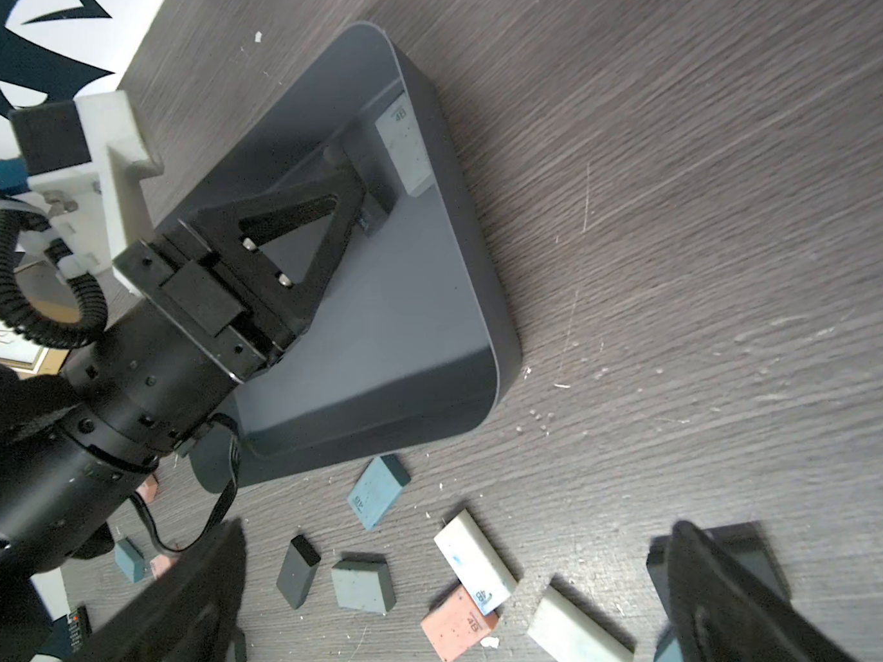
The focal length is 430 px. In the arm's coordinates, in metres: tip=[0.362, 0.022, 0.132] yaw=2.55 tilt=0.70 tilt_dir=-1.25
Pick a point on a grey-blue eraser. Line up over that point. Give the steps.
Grey-blue eraser: at (384, 480)
Where the gripper would land: (616, 401)
Error right in the image ~ -0.134 m
Error up in the image ~ -0.065 m
Image right, in the arm's axes = (cos(yaw), sin(yaw)) = (cos(2.55), sin(2.55)) = (-0.830, 0.558)
Image up, in the arm's axes = (-sin(yaw), cos(yaw)) = (-0.558, -0.830)
Move = error right * image right + error up * image up = -0.134 * (-0.830, 0.558) + (-0.065) * (-0.558, -0.830) = (0.147, -0.021) m
New position = tip + move = (0.362, 0.022) + (0.147, -0.021) = (0.509, 0.001) m
Length of the move = sqrt(0.147**2 + (-0.021)**2) = 0.148 m
Already lined up (within 0.02 m)? 0.148 >= 0.02, so no
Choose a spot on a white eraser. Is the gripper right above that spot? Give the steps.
White eraser: at (487, 579)
Where the gripper would land: (616, 401)
Error right in the image ~ -0.063 m
Error up in the image ~ -0.098 m
Image right, in the arm's axes = (cos(yaw), sin(yaw)) = (cos(2.55), sin(2.55)) = (-0.830, 0.558)
Image up, in the arm's axes = (-sin(yaw), cos(yaw)) = (-0.558, -0.830)
Move = error right * image right + error up * image up = -0.063 * (-0.830, 0.558) + (-0.098) * (-0.558, -0.830) = (0.107, 0.046) m
New position = tip + move = (0.362, 0.022) + (0.107, 0.046) = (0.469, 0.068) m
Length of the move = sqrt(0.107**2 + 0.046**2) = 0.116 m
Lined up (within 0.02 m)? 0.116 >= 0.02, so no
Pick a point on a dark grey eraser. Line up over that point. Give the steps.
Dark grey eraser: at (302, 558)
Where the gripper would land: (616, 401)
Error right in the image ~ -0.216 m
Error up in the image ~ -0.141 m
Image right, in the arm's axes = (cos(yaw), sin(yaw)) = (cos(2.55), sin(2.55)) = (-0.830, 0.558)
Image up, in the arm's axes = (-sin(yaw), cos(yaw)) = (-0.558, -0.830)
Move = error right * image right + error up * image up = -0.216 * (-0.830, 0.558) + (-0.141) * (-0.558, -0.830) = (0.258, -0.003) m
New position = tip + move = (0.362, 0.022) + (0.258, -0.003) = (0.620, 0.019) m
Length of the move = sqrt(0.258**2 + (-0.003)**2) = 0.258 m
Already lined up (within 0.02 m)? 0.258 >= 0.02, so no
